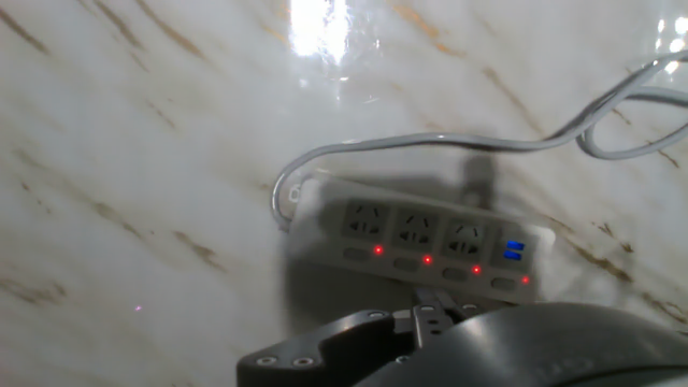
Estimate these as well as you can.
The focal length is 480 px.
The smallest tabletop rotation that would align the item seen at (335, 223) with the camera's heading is 74°.
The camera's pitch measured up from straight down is 11°.
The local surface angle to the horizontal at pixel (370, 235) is 1°.
